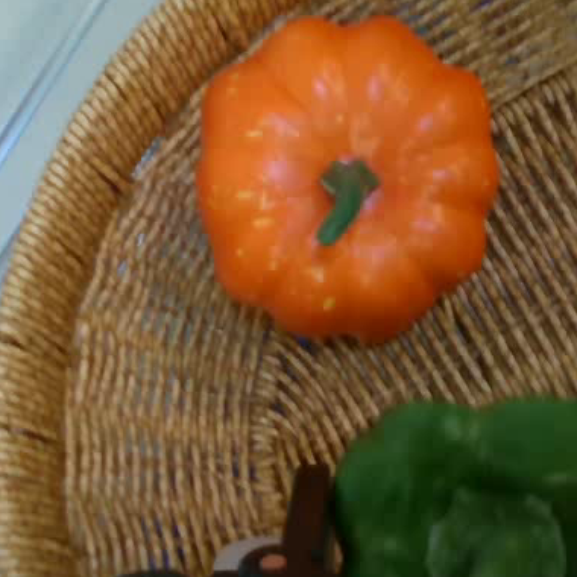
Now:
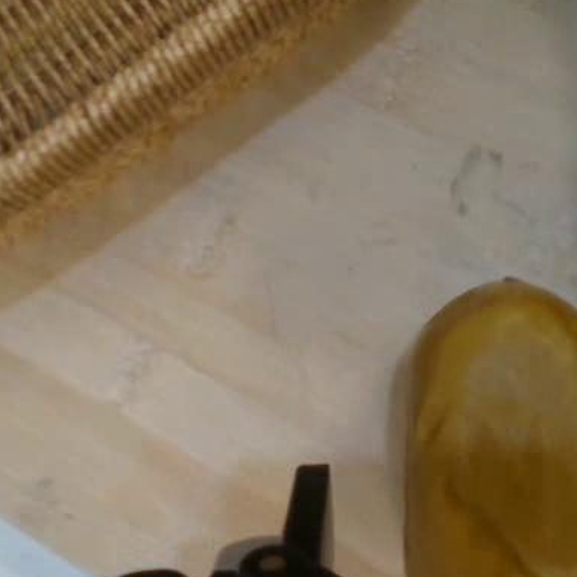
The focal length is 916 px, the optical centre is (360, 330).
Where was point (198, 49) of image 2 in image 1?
out of view
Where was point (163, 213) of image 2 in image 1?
out of view
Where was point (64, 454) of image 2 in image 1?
out of view
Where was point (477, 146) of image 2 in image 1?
out of view
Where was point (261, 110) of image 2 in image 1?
out of view
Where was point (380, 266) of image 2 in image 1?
out of view
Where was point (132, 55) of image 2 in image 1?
out of view
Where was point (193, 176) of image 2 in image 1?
out of view
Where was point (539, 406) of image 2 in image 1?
out of view
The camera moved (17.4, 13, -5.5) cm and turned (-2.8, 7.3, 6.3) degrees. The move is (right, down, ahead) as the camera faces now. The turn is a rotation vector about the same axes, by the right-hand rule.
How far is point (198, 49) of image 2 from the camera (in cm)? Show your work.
In image 1: out of view, so can't triangulate
Estimated depth: about 22.1 cm
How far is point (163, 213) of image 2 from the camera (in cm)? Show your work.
In image 1: out of view, so can't triangulate
Estimated depth: about 30.3 cm
